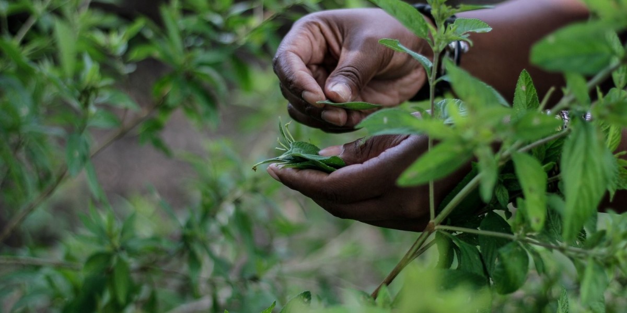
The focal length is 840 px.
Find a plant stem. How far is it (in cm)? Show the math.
Position in the image: (433, 115)
Edge pixels: (430, 219), (436, 46)
Size in pixels = √((436 − 430)² + (219 − 46)²) = 173 px
Actual size ≈ 12.9 cm
Distance = focal length × actual size ÷ size in pixels = 840 × 12.9 ÷ 173 = 62.6 cm
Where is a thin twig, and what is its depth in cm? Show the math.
Position in the image: (515, 238)
Edge pixels: (436, 226), (599, 253)
Size in pixels = √((599 − 436)² + (253 − 226)²) = 165 px
Actual size ≈ 11.5 cm
Distance = focal length × actual size ÷ size in pixels = 840 × 11.5 ÷ 165 = 58.5 cm
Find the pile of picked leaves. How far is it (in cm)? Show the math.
Position in the image: (301, 154)
Edge pixels: (276, 147), (345, 165)
Size in pixels = √((345 − 276)² + (165 − 147)²) = 71 px
Actual size ≈ 5.9 cm
Distance = focal length × actual size ÷ size in pixels = 840 × 5.9 ÷ 71 = 69.8 cm
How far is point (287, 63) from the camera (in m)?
0.82
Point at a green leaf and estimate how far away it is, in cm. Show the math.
Position in the image: (583, 176)
Edge pixels: (571, 241), (590, 123)
Size in pixels = √((590 − 571)² + (241 − 123)²) = 120 px
Actual size ≈ 7.3 cm
Distance = focal length × actual size ÷ size in pixels = 840 × 7.3 ÷ 120 = 51.1 cm
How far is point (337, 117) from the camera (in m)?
0.81
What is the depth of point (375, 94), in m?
0.96
